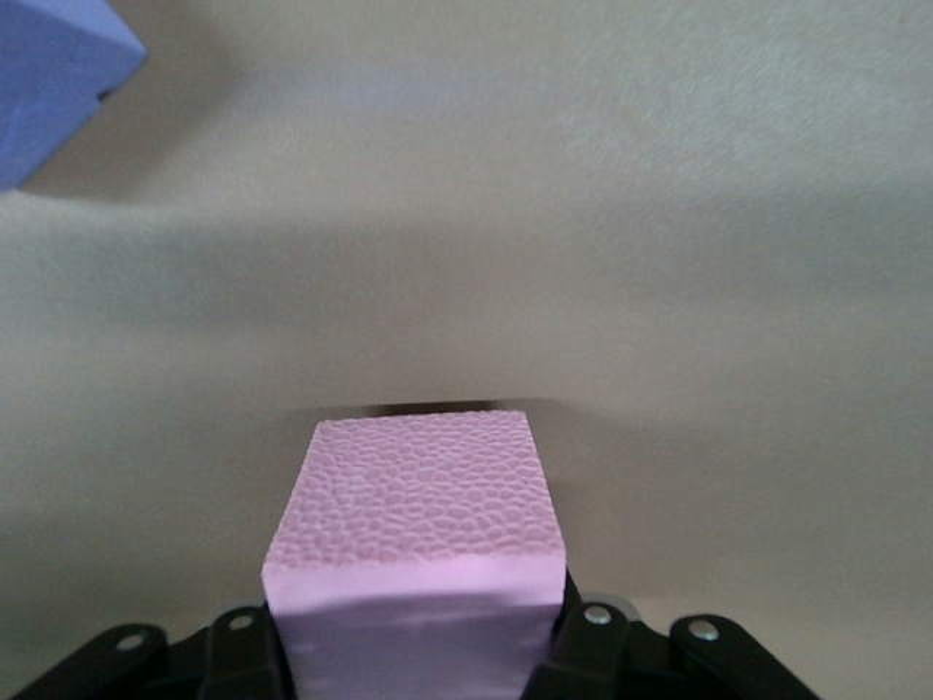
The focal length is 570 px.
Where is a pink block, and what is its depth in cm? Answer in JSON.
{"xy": [416, 565], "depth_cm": 10.2}
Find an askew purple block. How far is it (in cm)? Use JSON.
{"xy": [69, 51], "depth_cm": 13.0}
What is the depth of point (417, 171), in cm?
15.9
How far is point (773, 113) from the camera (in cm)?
15.2
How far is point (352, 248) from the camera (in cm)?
16.5
